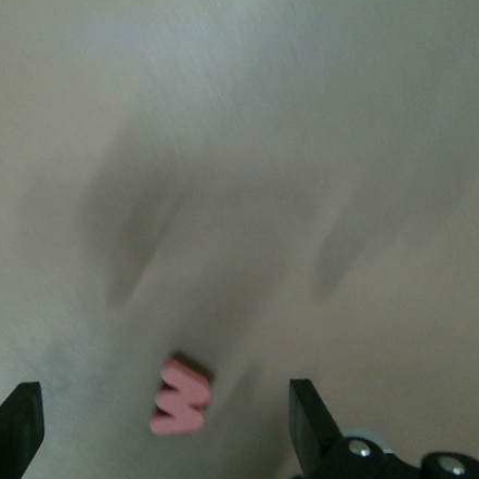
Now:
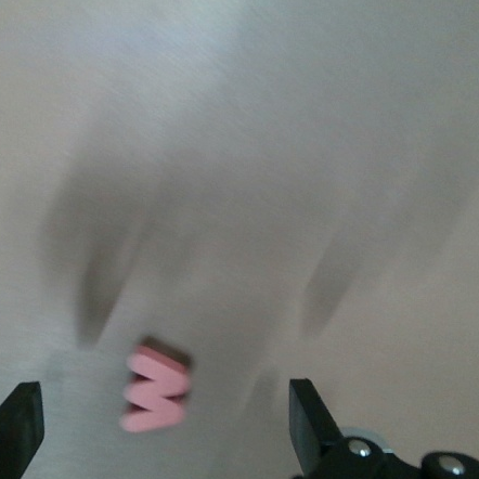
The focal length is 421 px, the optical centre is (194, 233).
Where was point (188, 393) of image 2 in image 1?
[208, 404]
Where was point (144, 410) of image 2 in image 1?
[170, 416]
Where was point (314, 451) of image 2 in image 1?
on the gripper
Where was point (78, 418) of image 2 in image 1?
[109, 419]
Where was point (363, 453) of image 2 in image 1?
on the gripper
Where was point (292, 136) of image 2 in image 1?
[320, 185]
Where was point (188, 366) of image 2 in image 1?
[210, 380]
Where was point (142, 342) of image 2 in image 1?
[172, 354]
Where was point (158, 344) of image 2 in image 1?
[186, 358]
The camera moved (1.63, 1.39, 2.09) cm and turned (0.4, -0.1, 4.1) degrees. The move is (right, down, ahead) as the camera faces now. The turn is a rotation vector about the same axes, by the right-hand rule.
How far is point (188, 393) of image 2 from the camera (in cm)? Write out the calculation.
In image 1: (208, 404)
Lens distortion: small
Without the rotation = (208, 404) rotated by (-0.4, 0.1, -4.1) degrees = (221, 406)
Shift in x = 221 - 188 = 33 px
Pixels from centre = 221 - 194 = 27 px
Depth = (focal length × move right - pixels from centre × move ahead) / shift = (421 × 1.63 - 27 × 2.09) / 33 = (686.23 - 56.43) / 33 = 629.8 / 33 = 19.1 cm
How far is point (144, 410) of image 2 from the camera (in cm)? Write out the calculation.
In image 1: (170, 416)
Lens distortion: small
Without the rotation = (170, 416) rotated by (-0.4, 0.1, -4.1) degrees = (184, 421)
Shift in x = 184 - 144 = 40 px
Pixels from centre = 184 - 194 = -10 px
Depth = (focal length × move right - pixels from centre × move ahead) / shift = (421 × 1.63 - (-10) × 2.09) / 40 = (686.23 - (-20.9)) / 40 = 707.13 / 40 = 17.7 cm
